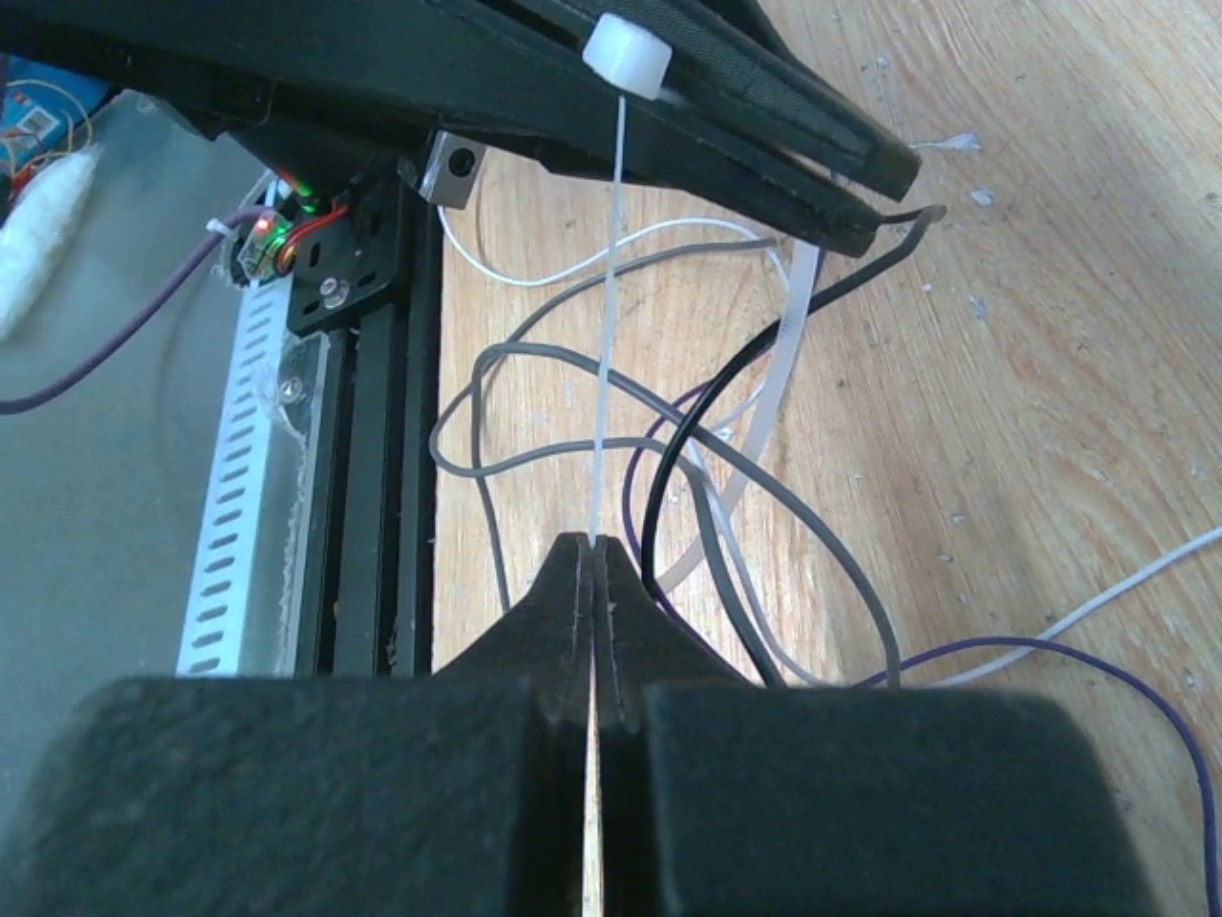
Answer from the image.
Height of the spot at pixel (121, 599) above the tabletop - 0.00 m
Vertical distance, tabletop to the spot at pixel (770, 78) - 0.14 m
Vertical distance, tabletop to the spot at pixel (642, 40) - 0.15 m
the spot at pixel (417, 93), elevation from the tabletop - 0.16 m
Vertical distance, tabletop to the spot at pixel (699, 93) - 0.14 m
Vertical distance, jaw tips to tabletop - 0.08 m
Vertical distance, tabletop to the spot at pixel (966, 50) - 0.00 m
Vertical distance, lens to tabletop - 0.20 m
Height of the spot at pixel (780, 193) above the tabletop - 0.13 m
